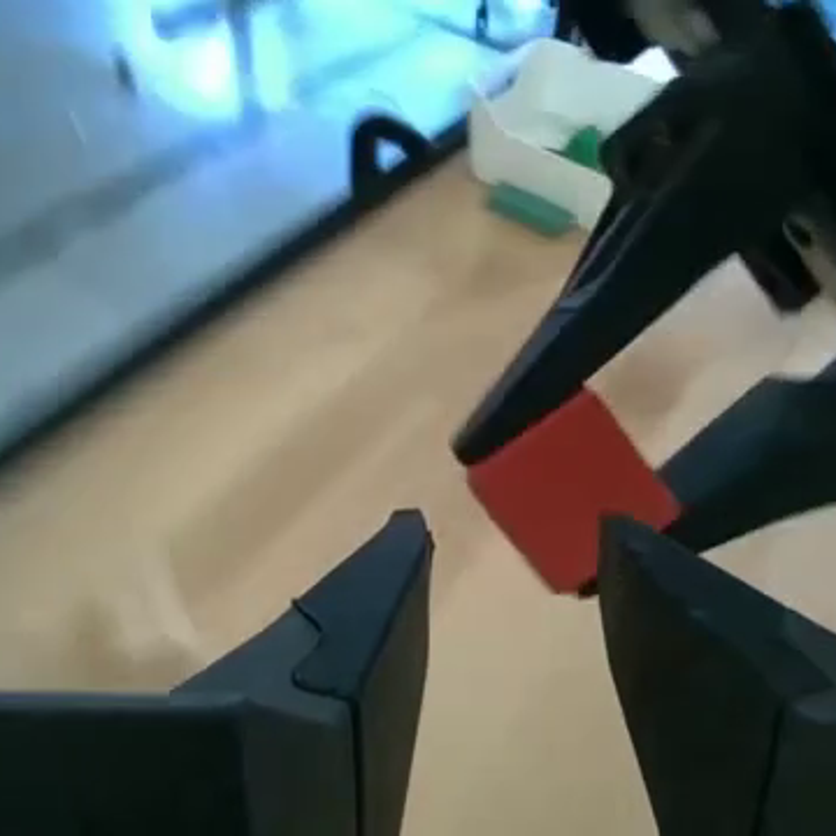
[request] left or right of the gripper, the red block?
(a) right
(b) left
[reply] a
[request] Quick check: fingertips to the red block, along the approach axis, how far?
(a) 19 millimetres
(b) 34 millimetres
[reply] b
